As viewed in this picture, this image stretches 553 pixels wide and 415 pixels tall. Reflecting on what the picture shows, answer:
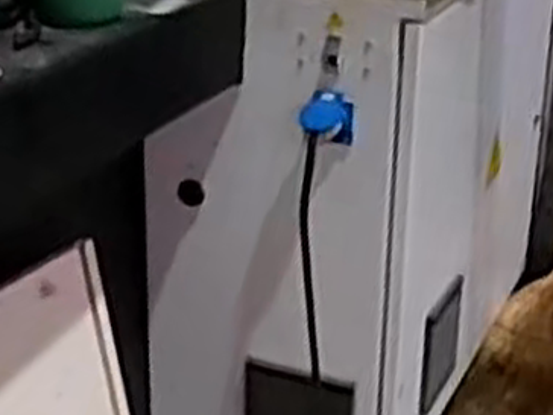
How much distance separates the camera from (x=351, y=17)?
4.026ft

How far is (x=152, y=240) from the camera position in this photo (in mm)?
1424

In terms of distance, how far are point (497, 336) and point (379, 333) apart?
573mm

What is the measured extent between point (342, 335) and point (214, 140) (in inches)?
10.75

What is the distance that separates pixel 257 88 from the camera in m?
1.295

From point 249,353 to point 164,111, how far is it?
13.68 inches

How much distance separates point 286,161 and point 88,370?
326mm

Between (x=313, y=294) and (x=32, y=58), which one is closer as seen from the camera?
(x=32, y=58)

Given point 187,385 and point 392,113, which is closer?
point 392,113

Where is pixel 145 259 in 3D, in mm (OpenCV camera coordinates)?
(-167, 66, 1431)

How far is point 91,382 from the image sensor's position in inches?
48.62

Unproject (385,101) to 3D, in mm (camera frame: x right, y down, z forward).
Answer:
(117, -116, 1255)

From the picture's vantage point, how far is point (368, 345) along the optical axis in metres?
1.352

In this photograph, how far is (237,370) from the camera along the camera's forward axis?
1446 millimetres

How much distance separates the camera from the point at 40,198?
3.489 feet

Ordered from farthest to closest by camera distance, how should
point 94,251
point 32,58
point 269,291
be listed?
point 269,291 → point 94,251 → point 32,58

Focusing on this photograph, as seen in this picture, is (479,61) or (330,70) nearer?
(330,70)

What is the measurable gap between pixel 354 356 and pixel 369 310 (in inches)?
2.57

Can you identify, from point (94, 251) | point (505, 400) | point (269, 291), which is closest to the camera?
point (94, 251)

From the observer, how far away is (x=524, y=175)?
1913mm

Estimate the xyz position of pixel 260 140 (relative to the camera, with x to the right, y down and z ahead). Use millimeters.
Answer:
(-19, -77, 1313)

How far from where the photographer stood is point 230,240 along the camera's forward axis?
1.387 metres

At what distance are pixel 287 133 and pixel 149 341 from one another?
364mm
